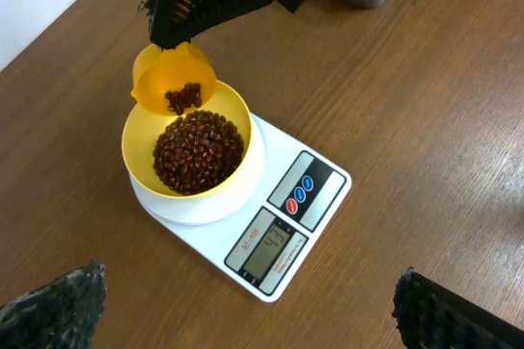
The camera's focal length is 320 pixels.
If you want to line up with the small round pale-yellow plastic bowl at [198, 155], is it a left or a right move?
Confirmed: left.
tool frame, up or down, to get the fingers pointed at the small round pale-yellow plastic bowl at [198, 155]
It's down.
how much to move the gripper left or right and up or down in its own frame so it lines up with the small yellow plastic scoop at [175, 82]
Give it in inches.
You'd move 2.4 inches to the left and 1.2 inches up.
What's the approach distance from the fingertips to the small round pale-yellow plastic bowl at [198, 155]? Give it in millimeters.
215 millimeters ahead.
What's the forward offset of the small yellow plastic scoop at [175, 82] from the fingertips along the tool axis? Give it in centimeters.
Around 17.9 centimeters to go.
